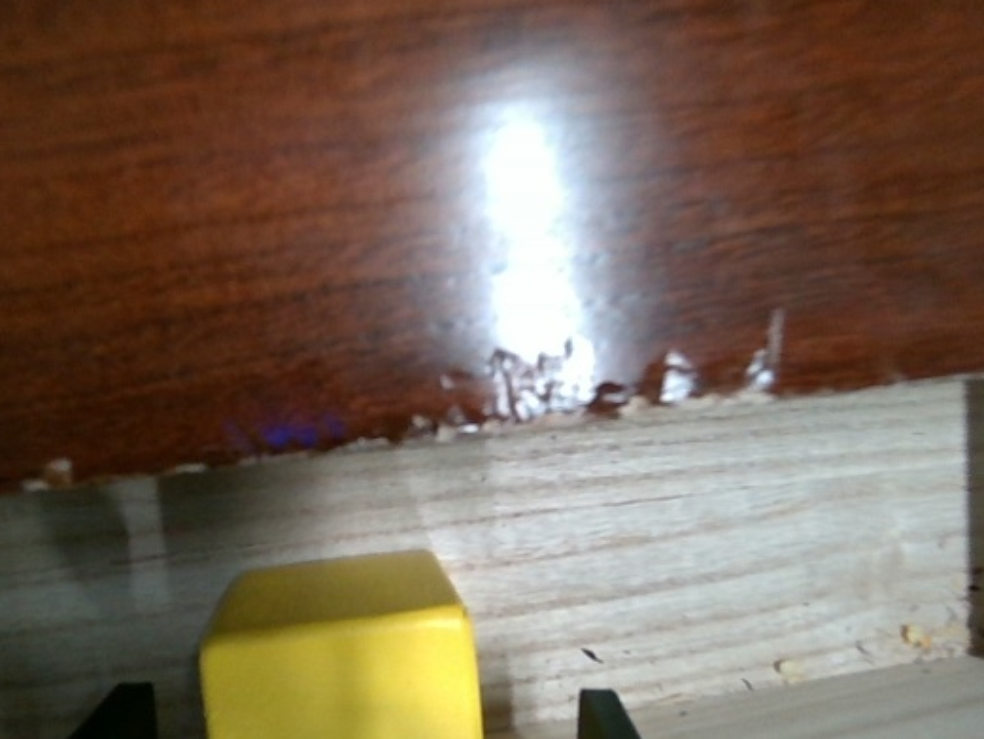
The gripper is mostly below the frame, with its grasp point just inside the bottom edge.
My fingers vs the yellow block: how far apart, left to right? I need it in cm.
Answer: left by 0.4
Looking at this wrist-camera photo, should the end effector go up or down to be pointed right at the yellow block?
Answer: up
